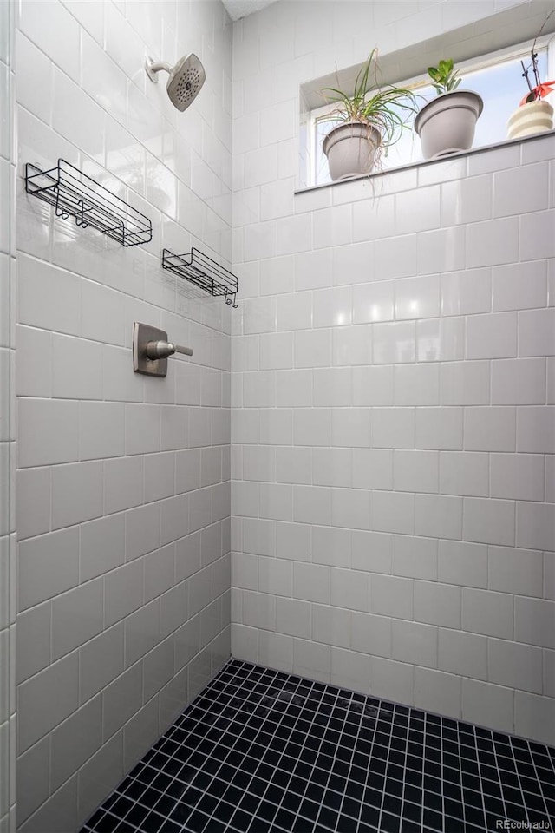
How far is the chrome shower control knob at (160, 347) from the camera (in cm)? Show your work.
Opposite edges: (132, 351), (192, 351)
Physical size ≈ 16.3 cm
Size in pixels = 192 - 132 = 60 px
Focal length ≈ 410 px
Distance = focal length * physical size / size in pixels = 410 * 16.3 / 60 = 111.4 cm
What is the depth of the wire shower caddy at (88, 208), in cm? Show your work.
Opposite edges: (25, 164), (143, 245)
Physical size ≈ 32.0 cm
Size in pixels = sqrt((143 - 25)^2 + (245 - 164)^2) = 143 px
Distance = focal length * physical size / size in pixels = 410 * 32.0 / 143 = 91.7 cm
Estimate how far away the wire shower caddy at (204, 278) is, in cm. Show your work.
Opposite edges: (163, 249), (238, 292)
Physical size ≈ 29.1 cm
Size in pixels = sqrt((238 - 163)^2 + (292 - 249)^2) = 86 px
Distance = focal length * physical size / size in pixels = 410 * 29.1 / 86 = 138.7 cm
